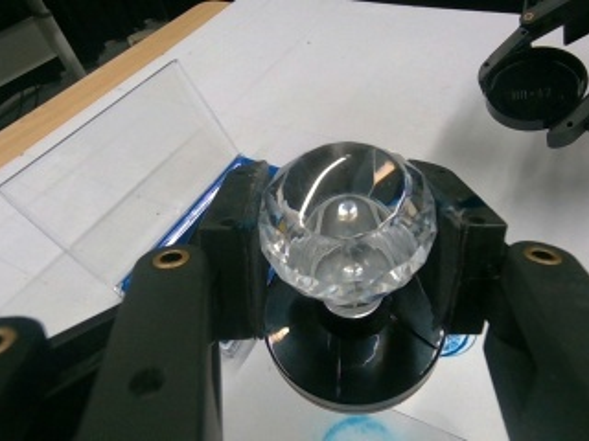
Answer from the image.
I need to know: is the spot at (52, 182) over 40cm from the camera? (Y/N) N
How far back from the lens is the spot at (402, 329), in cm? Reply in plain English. The camera sees the spot at (402, 329) at a depth of 10.2cm.
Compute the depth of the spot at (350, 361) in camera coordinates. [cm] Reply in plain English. The spot at (350, 361) sits 10.0cm from the camera.
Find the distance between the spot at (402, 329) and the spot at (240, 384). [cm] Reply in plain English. A string stretched from the spot at (402, 329) to the spot at (240, 384) would measure 14.1cm.
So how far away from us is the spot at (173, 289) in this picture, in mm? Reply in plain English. The spot at (173, 289) appears at a camera distance of 71mm.
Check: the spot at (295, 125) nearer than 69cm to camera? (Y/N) Y
